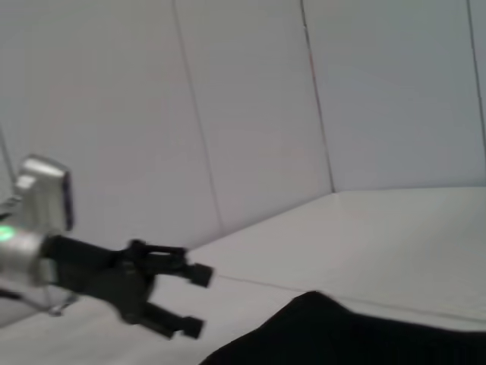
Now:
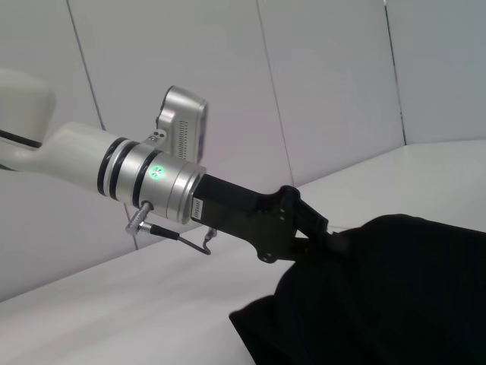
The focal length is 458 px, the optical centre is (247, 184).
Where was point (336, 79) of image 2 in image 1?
[266, 127]
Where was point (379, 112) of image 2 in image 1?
[308, 160]
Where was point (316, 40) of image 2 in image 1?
[245, 89]
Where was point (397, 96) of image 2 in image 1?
[325, 144]
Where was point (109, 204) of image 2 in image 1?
hidden
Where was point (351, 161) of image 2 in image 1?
[281, 208]
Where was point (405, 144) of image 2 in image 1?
[333, 190]
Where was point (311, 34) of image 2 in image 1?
[241, 83]
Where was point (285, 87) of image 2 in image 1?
[213, 134]
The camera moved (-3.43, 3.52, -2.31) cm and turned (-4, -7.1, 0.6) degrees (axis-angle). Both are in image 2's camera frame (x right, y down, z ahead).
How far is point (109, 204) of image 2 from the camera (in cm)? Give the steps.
Match in image 1: hidden, so can't triangulate
Estimated depth ≈ 80.3 cm
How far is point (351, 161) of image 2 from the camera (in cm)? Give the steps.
Match in image 1: (281, 208)
Lens distortion: small
With the camera's turn undone = (281, 208) rotated by (4, 7.1, -0.6) degrees = (339, 175)
Shift in y = 175 - 161 = 14 px
Pixels from centre = 175 - 184 = -9 px
Depth = (focal length * move down - pixels from centre * move ahead) / shift = (458 * 3.52 - (-9) * (-2.31)) / 14 = (1612.16 - 20.79) / 14 = 1591.37 / 14 = 113.7 cm
